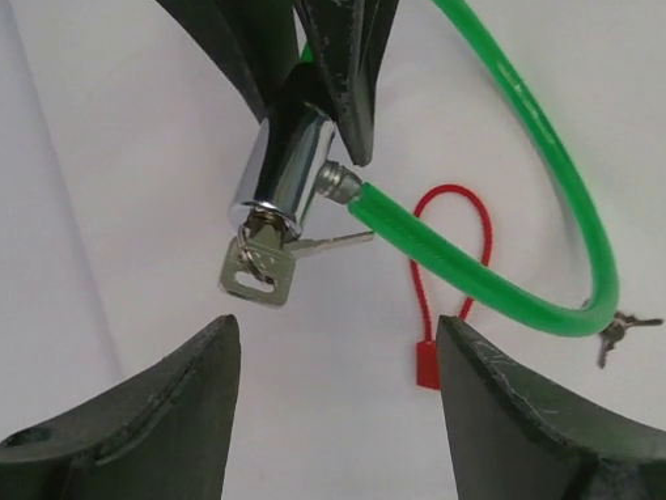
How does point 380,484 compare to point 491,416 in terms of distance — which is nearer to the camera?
point 491,416

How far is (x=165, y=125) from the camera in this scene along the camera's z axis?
54.5cm

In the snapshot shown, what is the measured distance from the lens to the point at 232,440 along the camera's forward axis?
54.8 centimetres

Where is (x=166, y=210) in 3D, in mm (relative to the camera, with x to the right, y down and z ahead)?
(-165, -40, 562)

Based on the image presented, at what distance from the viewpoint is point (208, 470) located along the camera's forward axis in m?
0.113

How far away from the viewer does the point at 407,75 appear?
15.31 inches

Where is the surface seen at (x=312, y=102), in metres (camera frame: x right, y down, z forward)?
(-0.006, -0.044, 0.170)

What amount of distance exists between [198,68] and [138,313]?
271 millimetres

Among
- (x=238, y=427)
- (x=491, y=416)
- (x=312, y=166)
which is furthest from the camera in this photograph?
(x=238, y=427)

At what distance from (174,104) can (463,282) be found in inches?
16.46

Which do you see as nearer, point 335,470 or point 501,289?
point 501,289

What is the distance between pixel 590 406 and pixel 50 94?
0.712m

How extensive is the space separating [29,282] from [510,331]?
1.678 feet

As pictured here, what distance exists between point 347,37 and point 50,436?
0.117m

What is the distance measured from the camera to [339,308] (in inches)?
17.71

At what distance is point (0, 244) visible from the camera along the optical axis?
0.605m

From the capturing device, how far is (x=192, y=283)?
553 mm

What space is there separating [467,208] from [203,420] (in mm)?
297

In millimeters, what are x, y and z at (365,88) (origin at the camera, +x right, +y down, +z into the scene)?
(10, -49, 171)

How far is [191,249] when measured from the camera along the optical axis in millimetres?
548

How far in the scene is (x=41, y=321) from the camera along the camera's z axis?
0.611m

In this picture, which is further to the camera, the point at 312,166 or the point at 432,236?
the point at 432,236

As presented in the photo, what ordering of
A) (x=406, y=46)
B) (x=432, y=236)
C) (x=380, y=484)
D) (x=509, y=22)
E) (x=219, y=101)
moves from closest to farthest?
(x=432, y=236)
(x=509, y=22)
(x=406, y=46)
(x=380, y=484)
(x=219, y=101)
